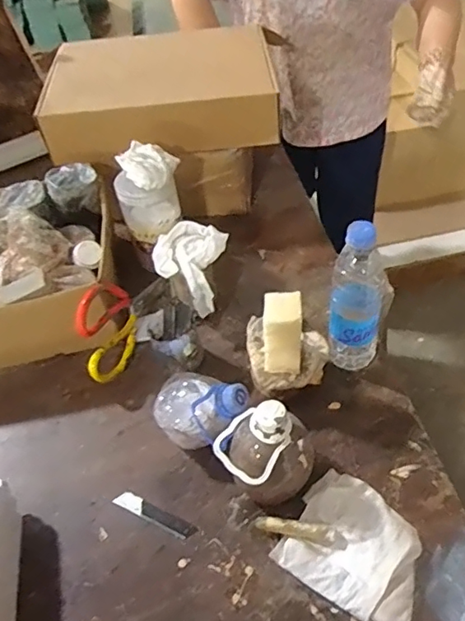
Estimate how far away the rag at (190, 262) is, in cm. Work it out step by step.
Edge pixels: (214, 227), (198, 315)
Physical size parallel to the image plane ≈ 12.6 cm
Apparent size = √((214 − 198)² + (315 − 227)²) = 89 px
Focal length ≈ 530 px
Distance = focal length × physical size / apparent size = 530 × 12.6 / 89 = 75.0 cm
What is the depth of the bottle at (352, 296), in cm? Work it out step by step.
Edge pixels: (365, 220), (349, 371)
Physical size parallel to the image plane ≈ 18.5 cm
Apparent size = √((365 − 349)² + (371 − 220)²) = 152 px
Distance = focal length × physical size / apparent size = 530 × 18.5 / 152 = 64.5 cm
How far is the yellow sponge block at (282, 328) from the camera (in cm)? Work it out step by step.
Edge pixels: (282, 292), (282, 374)
Physical size parallel to the image plane ≈ 9.7 cm
Apparent size = 374 − 292 = 82 px
Distance = focal length × physical size / apparent size = 530 × 9.7 / 82 = 62.7 cm
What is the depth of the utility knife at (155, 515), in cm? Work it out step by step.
Edge pixels: (118, 496), (193, 534)
Physical size parallel to the image plane ≈ 9.5 cm
Apparent size = √((193 − 118)² + (534 − 496)²) = 84 px
Distance = focal length × physical size / apparent size = 530 × 9.5 / 84 = 59.9 cm
